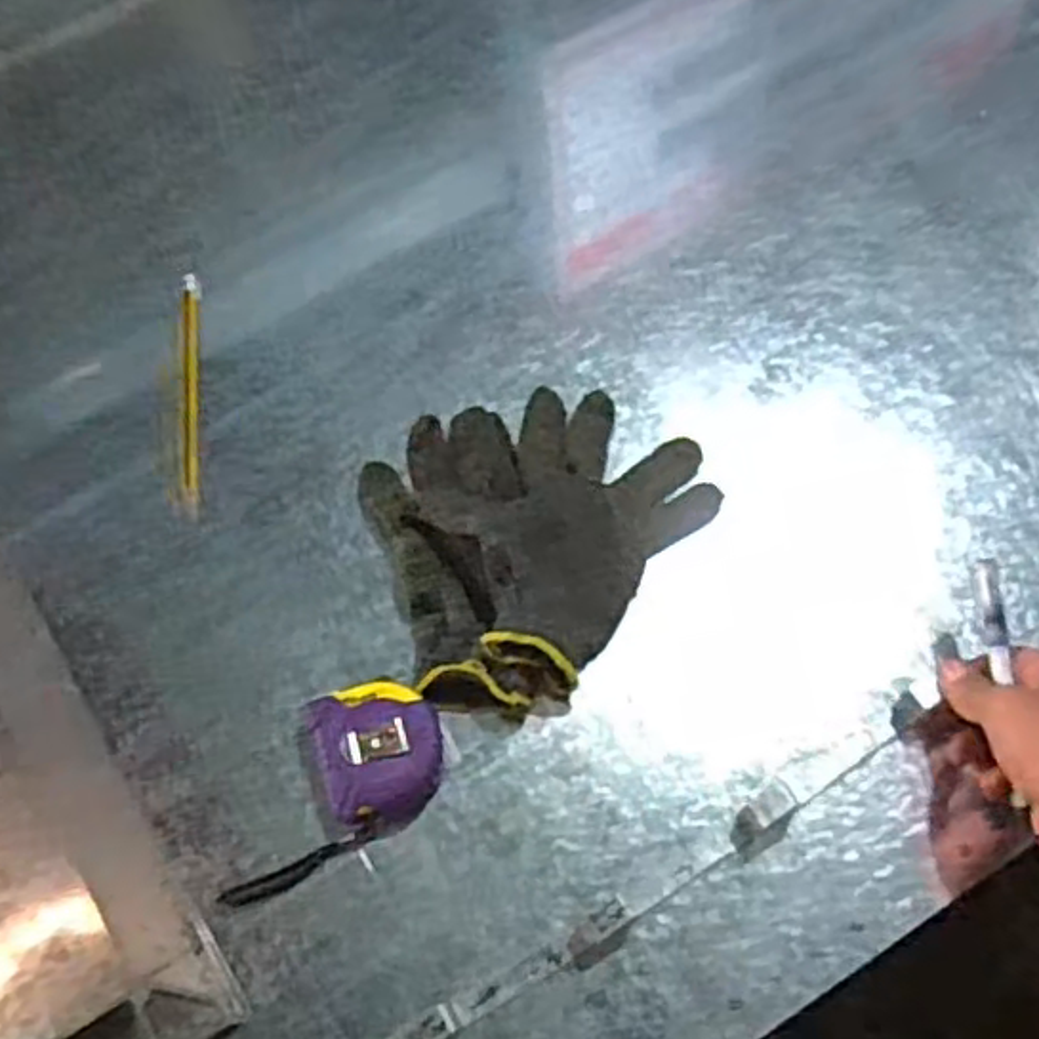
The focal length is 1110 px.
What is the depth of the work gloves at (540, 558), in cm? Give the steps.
Edges: (357, 501), (724, 501)
Physical size parallel to the image plane ≈ 21.4 cm
Apparent size = 724 − 357 = 367 px
Depth = focal length × physical size ÷ apparent size = 1110 × 21.4 ÷ 367 = 64.7 cm
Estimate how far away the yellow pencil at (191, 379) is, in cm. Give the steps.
Edges: (191, 273), (189, 510)
Physical size parallel to the image plane ≈ 15.1 cm
Apparent size = √((191 − 189)² + (510 − 273)²) = 237 px
Depth = focal length × physical size ÷ apparent size = 1110 × 15.1 ÷ 237 = 70.7 cm
